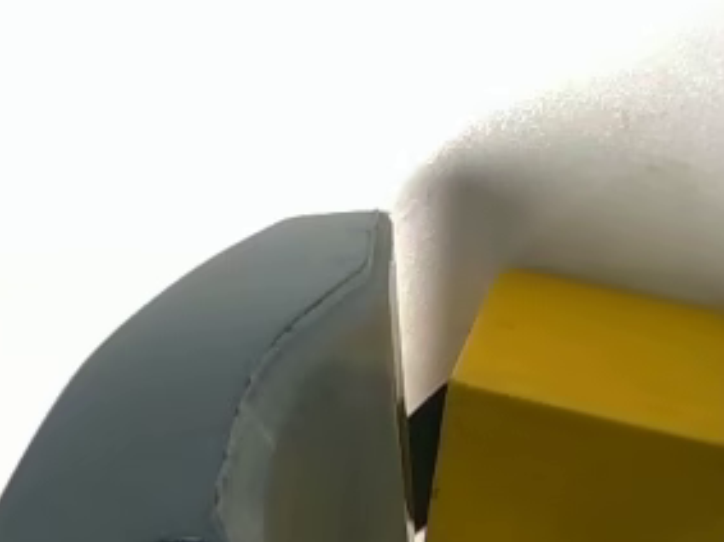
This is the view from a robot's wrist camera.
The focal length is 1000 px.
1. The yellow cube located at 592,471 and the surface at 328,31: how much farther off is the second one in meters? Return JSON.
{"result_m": 0.030}
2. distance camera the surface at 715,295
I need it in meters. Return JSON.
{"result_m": 0.158}
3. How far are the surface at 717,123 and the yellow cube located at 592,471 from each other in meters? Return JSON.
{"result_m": 0.056}
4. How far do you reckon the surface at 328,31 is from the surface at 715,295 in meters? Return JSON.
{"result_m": 0.074}
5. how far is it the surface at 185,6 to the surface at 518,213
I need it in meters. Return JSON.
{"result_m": 0.064}
